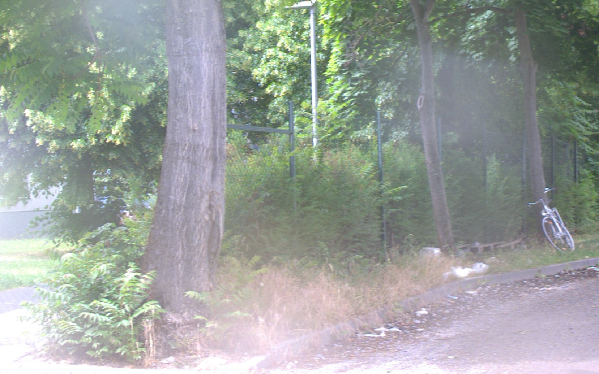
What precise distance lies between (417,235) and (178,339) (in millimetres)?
7389

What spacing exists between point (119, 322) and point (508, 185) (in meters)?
13.0

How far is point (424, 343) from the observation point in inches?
421

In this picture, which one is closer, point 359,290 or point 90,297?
point 90,297

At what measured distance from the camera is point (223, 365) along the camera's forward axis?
29.8ft

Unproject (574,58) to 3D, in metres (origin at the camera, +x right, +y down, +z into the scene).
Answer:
(5.41, -2.51, 24.42)

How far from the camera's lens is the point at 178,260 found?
9.61m

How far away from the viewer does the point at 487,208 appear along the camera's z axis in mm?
19407

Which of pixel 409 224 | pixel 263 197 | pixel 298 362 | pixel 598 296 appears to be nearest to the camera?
pixel 298 362

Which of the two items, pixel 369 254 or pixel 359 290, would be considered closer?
pixel 359 290

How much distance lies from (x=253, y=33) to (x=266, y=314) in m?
23.7

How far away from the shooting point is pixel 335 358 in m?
9.89

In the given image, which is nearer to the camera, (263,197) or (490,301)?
(263,197)

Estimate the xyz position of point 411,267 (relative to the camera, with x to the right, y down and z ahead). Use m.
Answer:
(1.26, 0.90, 13.99)

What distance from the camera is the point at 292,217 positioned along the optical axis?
40.9 feet

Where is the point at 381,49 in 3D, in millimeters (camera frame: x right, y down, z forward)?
(1351, -2261, 20536)

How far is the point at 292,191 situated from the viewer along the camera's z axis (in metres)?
12.6

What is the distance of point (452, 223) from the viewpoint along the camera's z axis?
612 inches

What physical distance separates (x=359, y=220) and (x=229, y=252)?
14.0ft

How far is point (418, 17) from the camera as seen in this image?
17.2 meters

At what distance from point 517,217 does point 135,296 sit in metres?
12.6

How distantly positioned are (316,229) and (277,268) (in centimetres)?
103

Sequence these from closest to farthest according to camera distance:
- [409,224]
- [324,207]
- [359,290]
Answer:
[359,290] → [324,207] → [409,224]
